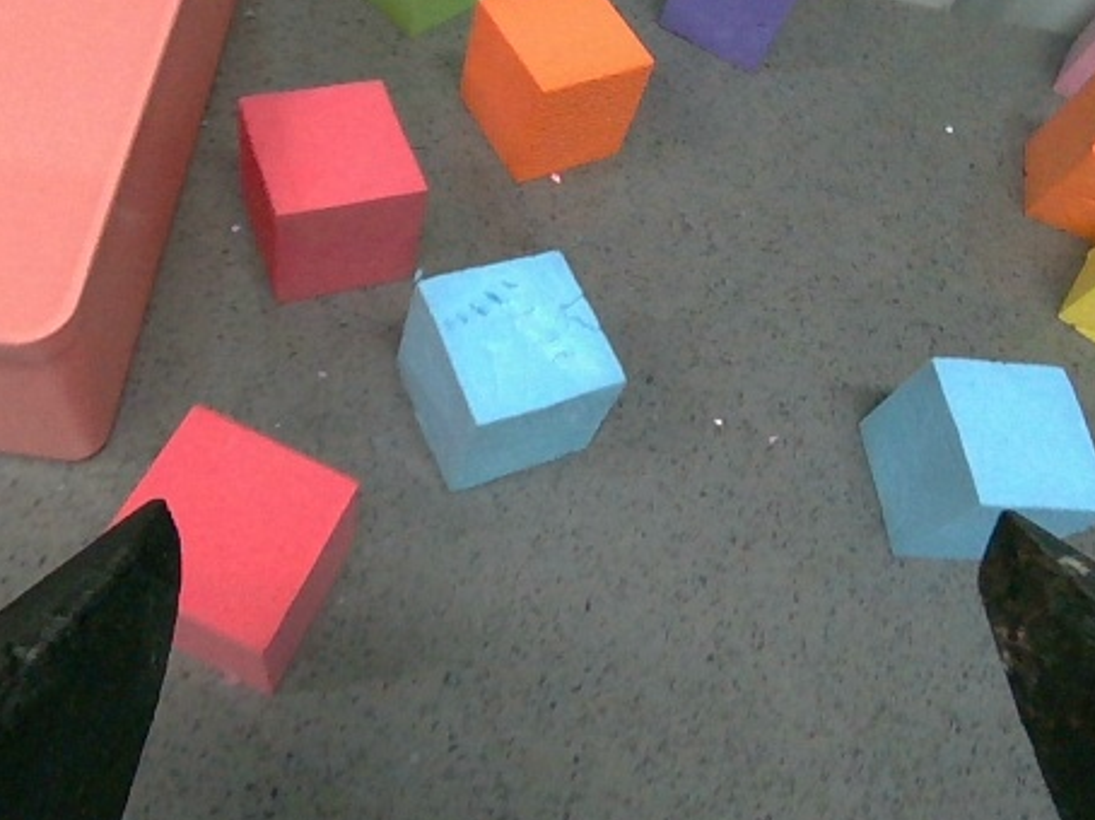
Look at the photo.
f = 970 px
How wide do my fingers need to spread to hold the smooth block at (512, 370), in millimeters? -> About 79 millimeters, judging by the image.
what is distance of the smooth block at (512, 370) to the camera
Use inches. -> Close to 13.1 inches.
